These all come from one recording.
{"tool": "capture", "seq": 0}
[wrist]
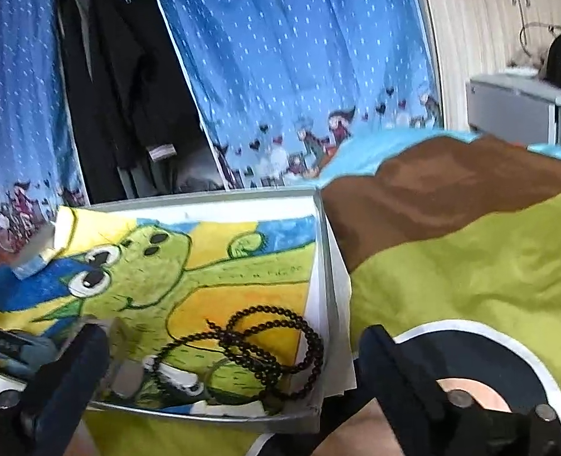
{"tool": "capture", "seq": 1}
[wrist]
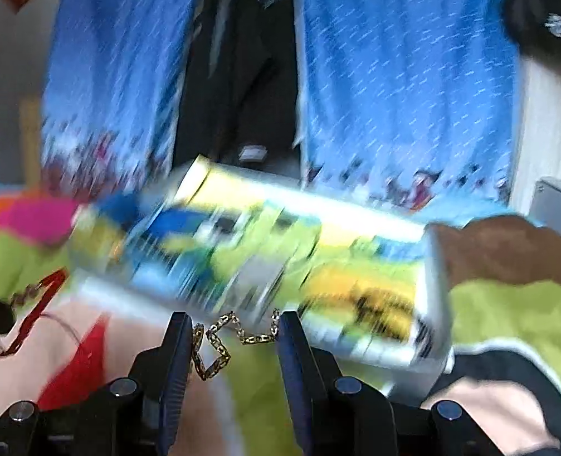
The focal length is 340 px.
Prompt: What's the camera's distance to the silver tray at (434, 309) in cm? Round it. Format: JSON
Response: {"estimate_cm": 29}

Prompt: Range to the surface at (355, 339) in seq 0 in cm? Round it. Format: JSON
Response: {"estimate_cm": 25}

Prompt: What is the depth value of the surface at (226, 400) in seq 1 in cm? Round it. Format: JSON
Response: {"estimate_cm": 23}

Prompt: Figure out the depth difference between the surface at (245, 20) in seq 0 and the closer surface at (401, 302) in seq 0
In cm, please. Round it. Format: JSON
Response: {"estimate_cm": 51}

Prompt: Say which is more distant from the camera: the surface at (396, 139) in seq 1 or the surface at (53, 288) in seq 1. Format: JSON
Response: {"estimate": "surface at (396, 139) in seq 1"}

